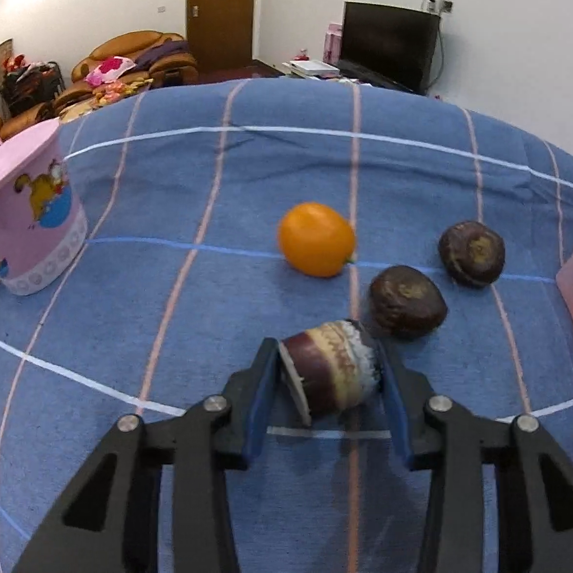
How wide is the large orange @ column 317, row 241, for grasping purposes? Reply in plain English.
3.8cm wide.
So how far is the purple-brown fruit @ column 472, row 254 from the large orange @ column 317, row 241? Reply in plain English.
About 8.7cm, straight-line.
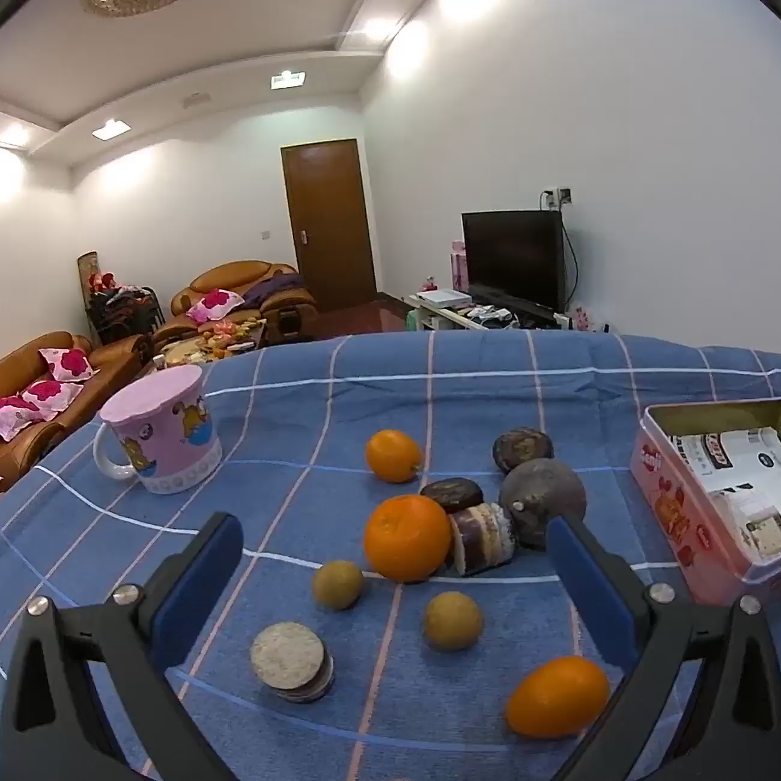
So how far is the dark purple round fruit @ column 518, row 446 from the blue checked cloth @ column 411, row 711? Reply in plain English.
About 17.9cm, straight-line.
